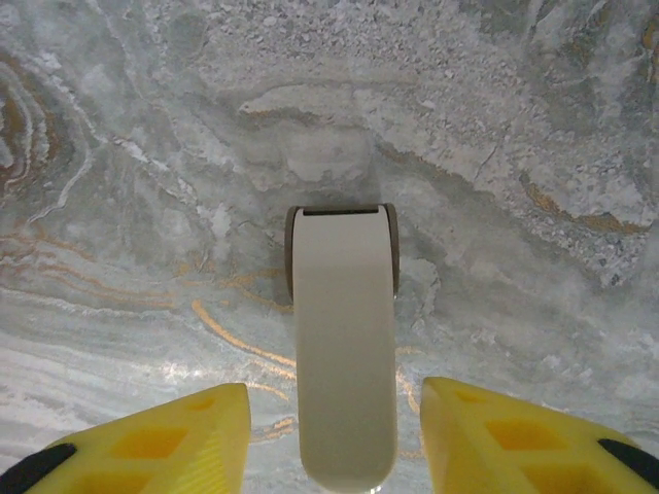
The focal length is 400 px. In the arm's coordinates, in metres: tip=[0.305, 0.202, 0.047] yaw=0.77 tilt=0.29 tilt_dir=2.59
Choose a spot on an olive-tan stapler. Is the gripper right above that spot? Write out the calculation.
Olive-tan stapler: pixel (342, 249)
Spot straight below the gripper: (335, 399)
Error right in the picture ≈ 0.002 m
Error up in the picture ≈ 0.035 m
Picture right, in the arm's axes = (cos(yaw), sin(yaw)) = (cos(0.77), sin(0.77)) = (0.718, 0.696)
Picture up, in the arm's axes = (-sin(yaw), cos(yaw)) = (-0.696, 0.718)
Move = error right × picture right + error up × picture up = 0.002 × (0.718, 0.696) + 0.035 × (-0.696, 0.718) = (-0.023, 0.027) m
Goal = tip + move = (0.305, 0.202) + (-0.023, 0.027) = (0.282, 0.229) m
Length of the move = √((-0.023)² + 0.027²) = 0.035 m
Lined up (within 0.02 m)? 0.035 ≥ 0.02, so no
